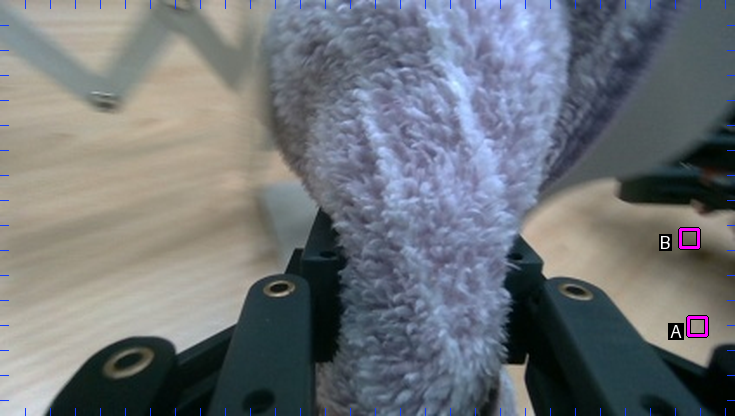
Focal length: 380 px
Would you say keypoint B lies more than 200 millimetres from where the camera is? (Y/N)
Y

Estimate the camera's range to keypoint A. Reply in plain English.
From the lens, keypoint A is about 228 millimetres away.

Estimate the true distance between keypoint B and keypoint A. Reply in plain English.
distance from keypoint B to keypoint A is roughly 99 millimetres

